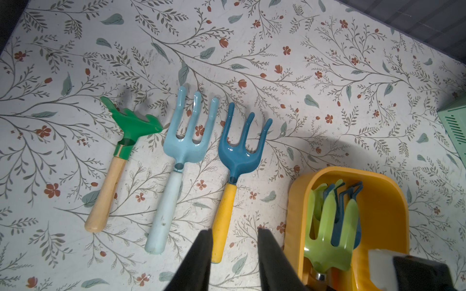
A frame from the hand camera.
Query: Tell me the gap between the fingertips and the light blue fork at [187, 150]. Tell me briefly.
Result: Roughly 16.6 centimetres.
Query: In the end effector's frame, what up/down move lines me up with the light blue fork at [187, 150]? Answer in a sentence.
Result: Go 2.7 centimetres down.
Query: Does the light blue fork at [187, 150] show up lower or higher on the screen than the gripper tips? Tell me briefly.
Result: In the image, the light blue fork at [187, 150] appears higher than the gripper tips.
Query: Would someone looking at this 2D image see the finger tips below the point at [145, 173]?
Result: Yes.
